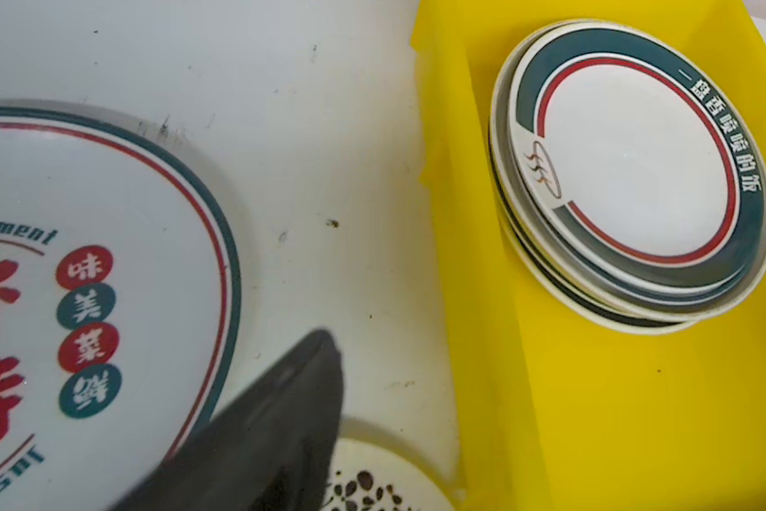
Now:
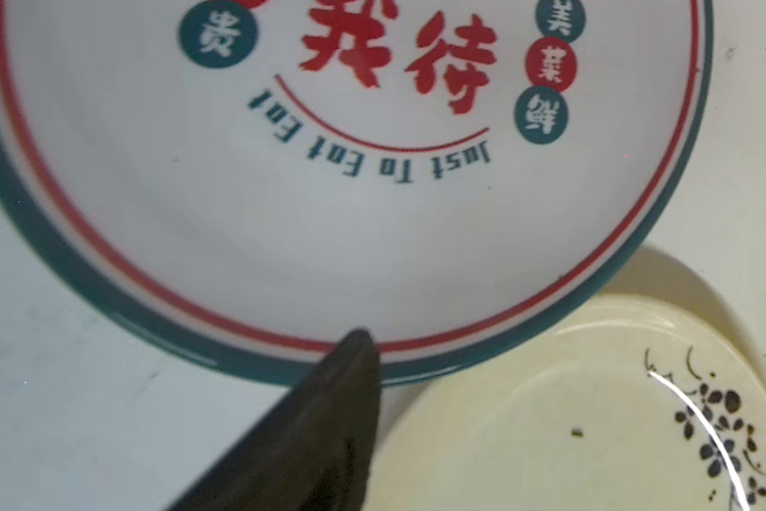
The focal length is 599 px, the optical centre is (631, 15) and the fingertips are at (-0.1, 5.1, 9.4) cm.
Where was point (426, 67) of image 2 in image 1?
out of view
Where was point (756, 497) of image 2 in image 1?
out of view
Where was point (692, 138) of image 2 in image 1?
[232, 316]
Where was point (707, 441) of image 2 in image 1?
out of view
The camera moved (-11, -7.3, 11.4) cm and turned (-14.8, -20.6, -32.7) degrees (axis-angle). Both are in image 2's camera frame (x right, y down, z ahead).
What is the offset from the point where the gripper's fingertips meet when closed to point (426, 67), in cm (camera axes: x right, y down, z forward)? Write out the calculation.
In image 1: out of view, so can't triangulate
Depth by eye ≈ 19.3 cm
Right of the camera = (x - centre x) * depth / focal length = (426 - 631) * 19.3 / 599 = -6.6 cm
Down from the camera = (y - centre y) * depth / focal length = (67 - 15) * 19.3 / 599 = 1.7 cm
From the fingertips = (right, down, depth) - fingertips = (-6.6, 1.7, 19.3) - (-0.1, 5.1, 9.4) = (-6.5, -3.4, 9.9) cm
Between the fingers? no
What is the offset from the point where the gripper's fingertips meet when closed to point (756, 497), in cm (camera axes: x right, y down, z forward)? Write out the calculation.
In image 1: out of view, so can't triangulate
Depth by eye ≈ 20.1 cm
Right of the camera ≈ 4.2 cm
Down from the camera ≈ 15.2 cm
From the fingertips = (right, down, depth) - fingertips = (4.2, 15.2, 20.1) - (-0.1, 5.1, 9.4) = (4.3, 10.1, 10.7) cm
Between the fingers? no
